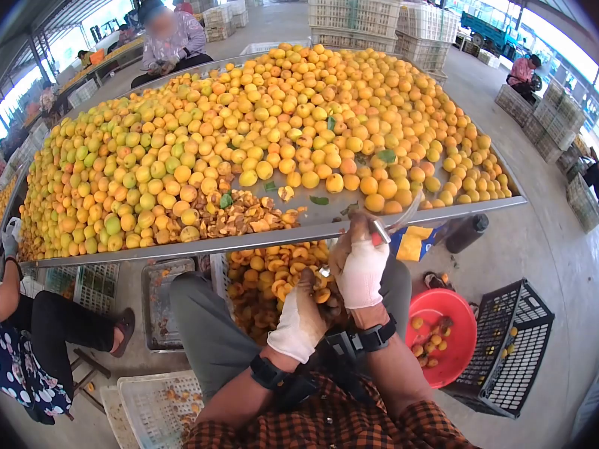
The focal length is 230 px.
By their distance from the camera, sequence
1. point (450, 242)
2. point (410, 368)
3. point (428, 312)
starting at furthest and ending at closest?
point (450, 242), point (428, 312), point (410, 368)

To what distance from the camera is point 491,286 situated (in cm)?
82.1

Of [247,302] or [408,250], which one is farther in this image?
[408,250]

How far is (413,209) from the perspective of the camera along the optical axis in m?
0.27

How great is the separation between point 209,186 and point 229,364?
1.351 ft

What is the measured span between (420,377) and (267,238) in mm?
369

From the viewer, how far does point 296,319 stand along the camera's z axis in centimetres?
28.8

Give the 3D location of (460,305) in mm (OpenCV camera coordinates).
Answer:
(641, 322, 710)

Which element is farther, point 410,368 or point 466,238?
point 466,238

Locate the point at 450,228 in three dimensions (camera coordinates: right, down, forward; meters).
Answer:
(0.659, 0.019, 0.845)

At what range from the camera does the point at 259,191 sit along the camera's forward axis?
601 mm

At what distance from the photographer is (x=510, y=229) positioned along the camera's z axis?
38.01 inches

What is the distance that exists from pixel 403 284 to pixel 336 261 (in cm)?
22.0

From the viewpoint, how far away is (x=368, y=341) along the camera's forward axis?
279 millimetres

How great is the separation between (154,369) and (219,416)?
0.75 metres

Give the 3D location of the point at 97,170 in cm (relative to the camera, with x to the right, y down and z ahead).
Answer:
(-61.0, -16.2, 47.9)

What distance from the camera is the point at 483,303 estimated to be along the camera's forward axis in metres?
0.78

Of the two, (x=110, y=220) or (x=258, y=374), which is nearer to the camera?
(x=258, y=374)

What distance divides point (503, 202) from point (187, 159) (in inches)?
35.50

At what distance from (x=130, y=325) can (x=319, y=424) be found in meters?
0.92

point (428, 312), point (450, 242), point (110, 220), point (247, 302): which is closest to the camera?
point (110, 220)

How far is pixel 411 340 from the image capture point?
0.76m

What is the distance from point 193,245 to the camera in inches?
16.72
